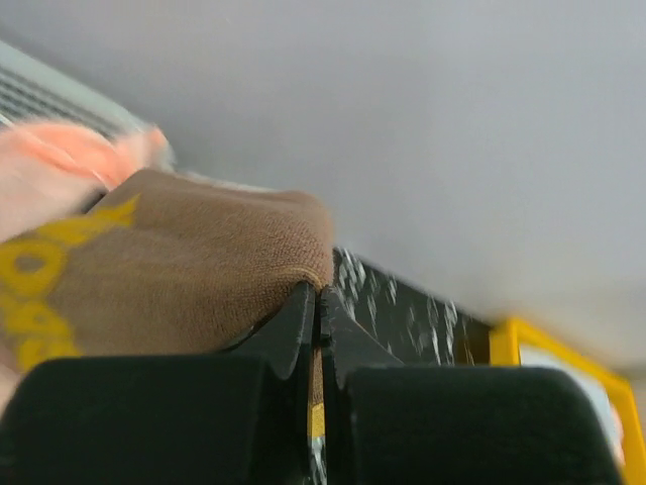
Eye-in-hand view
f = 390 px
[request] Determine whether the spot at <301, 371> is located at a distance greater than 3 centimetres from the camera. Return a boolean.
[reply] true
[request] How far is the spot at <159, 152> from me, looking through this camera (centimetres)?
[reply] 39.4 centimetres
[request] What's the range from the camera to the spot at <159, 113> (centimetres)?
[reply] 45.5 centimetres
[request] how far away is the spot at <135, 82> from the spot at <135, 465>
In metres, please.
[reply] 0.478 metres
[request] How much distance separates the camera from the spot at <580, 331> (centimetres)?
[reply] 70.8 centimetres
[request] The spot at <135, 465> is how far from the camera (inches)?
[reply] 1.1 inches
